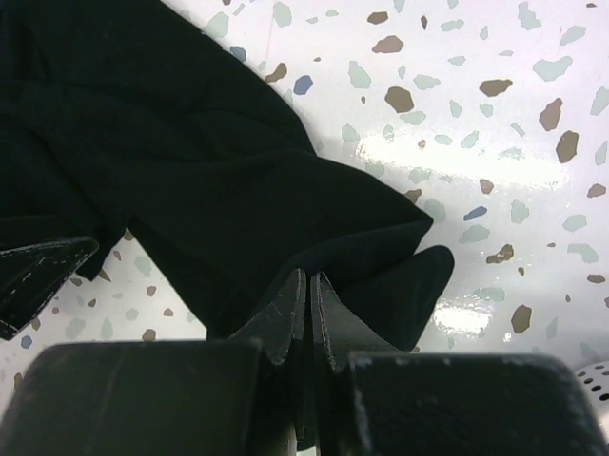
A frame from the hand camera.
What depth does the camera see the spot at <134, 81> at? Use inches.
11 inches
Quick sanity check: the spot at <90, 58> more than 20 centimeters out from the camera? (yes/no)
yes
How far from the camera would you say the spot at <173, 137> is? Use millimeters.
278 millimeters
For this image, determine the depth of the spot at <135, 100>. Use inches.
11 inches
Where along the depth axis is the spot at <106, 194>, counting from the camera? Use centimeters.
29 centimeters
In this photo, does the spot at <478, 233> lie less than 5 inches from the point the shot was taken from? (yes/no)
no
